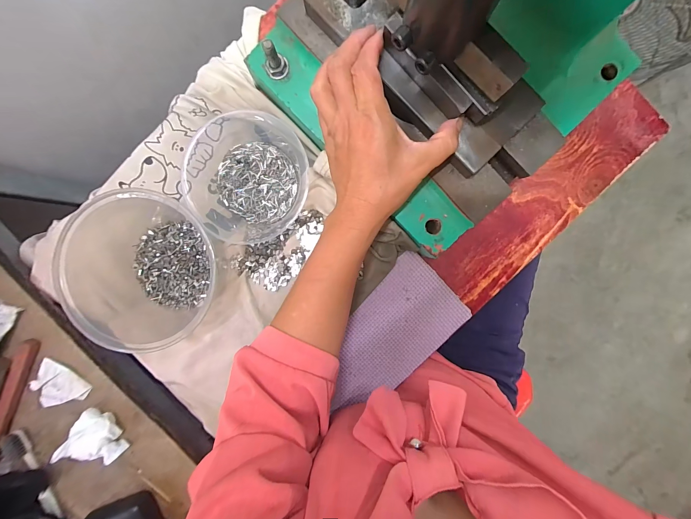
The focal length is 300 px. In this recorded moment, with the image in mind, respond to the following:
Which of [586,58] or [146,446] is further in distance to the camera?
[146,446]

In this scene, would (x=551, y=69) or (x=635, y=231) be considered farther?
(x=635, y=231)

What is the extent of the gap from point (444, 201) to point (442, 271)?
9.7cm

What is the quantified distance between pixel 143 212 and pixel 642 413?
163.8 cm

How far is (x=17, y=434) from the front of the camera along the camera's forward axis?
0.296 metres

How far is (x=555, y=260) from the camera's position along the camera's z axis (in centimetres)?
106.7

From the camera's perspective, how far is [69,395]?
29.9cm

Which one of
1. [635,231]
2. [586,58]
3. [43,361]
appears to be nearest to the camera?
[586,58]

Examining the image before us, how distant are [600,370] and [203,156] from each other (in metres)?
1.426

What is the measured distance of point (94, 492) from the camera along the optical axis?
1.043 ft

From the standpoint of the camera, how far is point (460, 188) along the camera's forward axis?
0.271 m

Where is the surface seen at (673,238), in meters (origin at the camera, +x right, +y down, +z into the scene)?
(1.219, -0.078, 1.114)

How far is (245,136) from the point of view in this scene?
1.075ft

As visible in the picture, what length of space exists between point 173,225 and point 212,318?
0.367 feet

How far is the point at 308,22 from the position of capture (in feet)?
0.849

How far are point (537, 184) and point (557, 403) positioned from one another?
3.583 feet

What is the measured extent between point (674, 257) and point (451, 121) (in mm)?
1455

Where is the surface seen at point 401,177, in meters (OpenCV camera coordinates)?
(0.043, -0.063, 0.231)

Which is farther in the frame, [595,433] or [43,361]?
[595,433]

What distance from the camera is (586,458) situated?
3.632 feet

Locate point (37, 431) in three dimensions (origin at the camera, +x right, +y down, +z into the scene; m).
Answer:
(-0.315, 0.177, 0.308)

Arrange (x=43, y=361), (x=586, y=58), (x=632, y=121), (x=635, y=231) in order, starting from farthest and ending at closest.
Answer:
(x=635, y=231) → (x=632, y=121) → (x=43, y=361) → (x=586, y=58)

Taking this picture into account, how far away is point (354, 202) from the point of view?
9.39 inches
